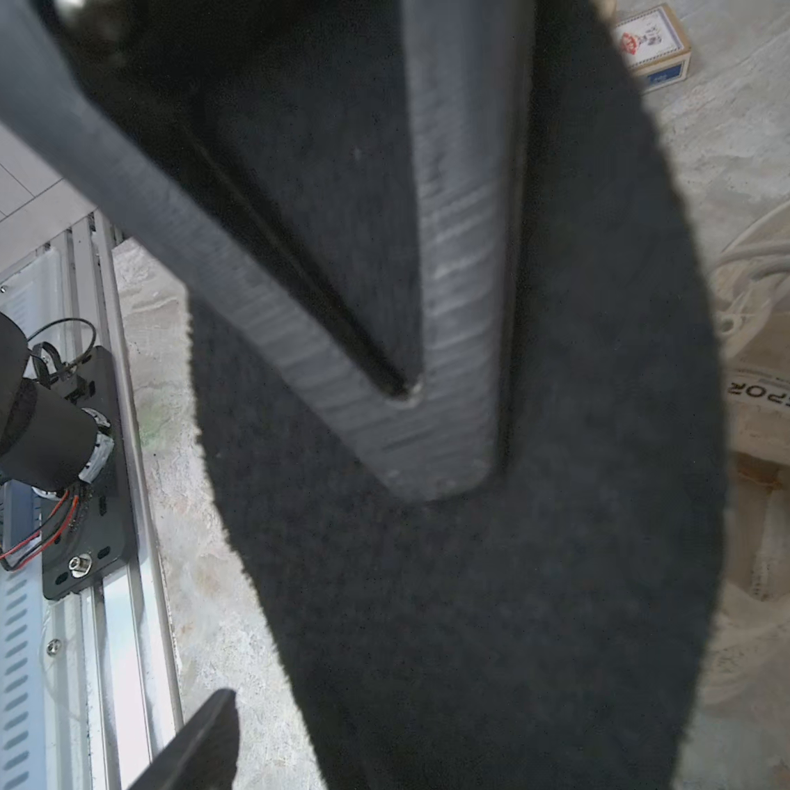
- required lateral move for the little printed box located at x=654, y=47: right
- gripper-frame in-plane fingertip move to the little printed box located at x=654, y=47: 0.183 metres to the right, then 0.174 metres up
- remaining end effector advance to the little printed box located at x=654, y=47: 0.358 metres
